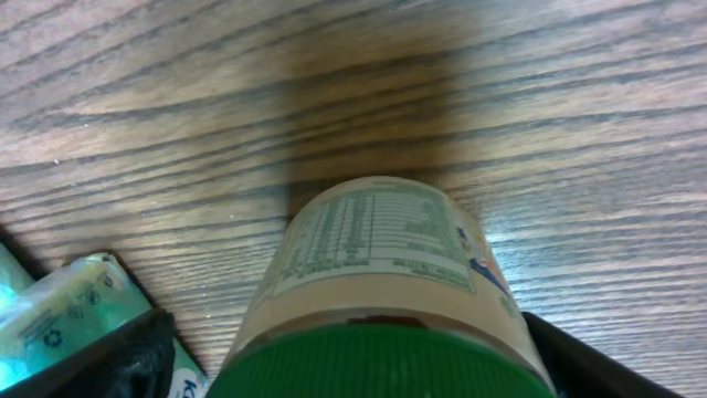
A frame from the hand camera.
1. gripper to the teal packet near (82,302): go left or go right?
left
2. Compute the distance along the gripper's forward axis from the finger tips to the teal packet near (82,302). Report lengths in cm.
about 1.8 centimeters
